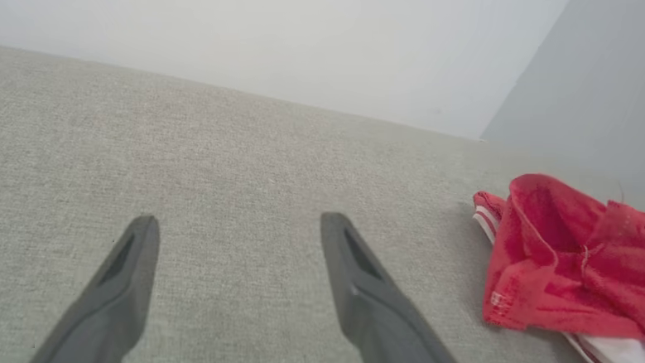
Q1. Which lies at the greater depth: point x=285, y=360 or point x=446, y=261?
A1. point x=446, y=261

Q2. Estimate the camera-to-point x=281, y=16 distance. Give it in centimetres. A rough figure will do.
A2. 56

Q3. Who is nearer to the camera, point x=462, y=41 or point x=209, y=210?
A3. point x=209, y=210

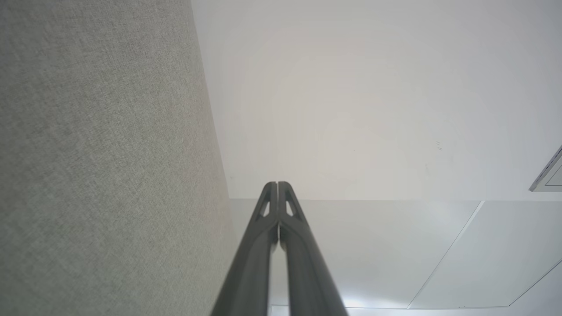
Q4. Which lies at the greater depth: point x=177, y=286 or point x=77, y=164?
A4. point x=177, y=286

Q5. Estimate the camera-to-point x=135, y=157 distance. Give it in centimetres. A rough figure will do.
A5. 18

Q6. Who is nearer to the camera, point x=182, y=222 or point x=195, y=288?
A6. point x=182, y=222

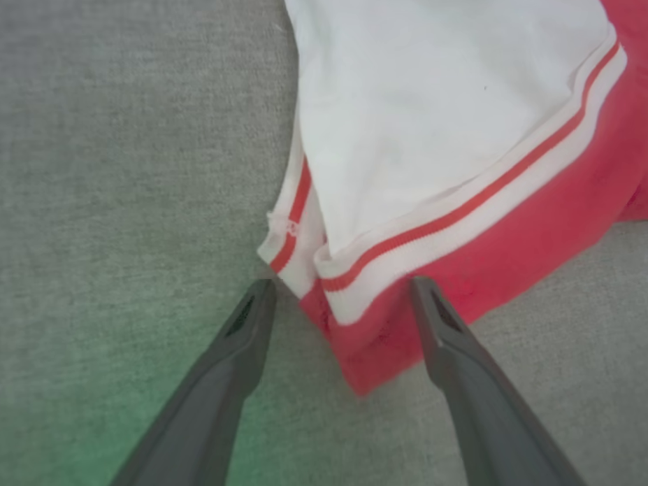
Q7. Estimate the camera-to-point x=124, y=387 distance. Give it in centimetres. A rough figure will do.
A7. 9

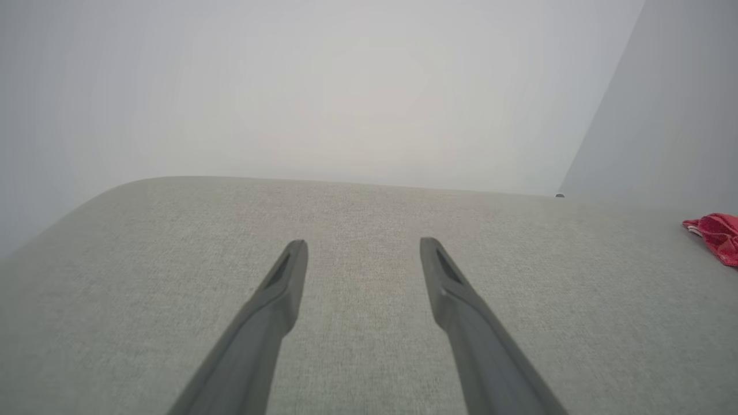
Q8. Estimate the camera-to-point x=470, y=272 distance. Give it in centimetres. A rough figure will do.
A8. 27

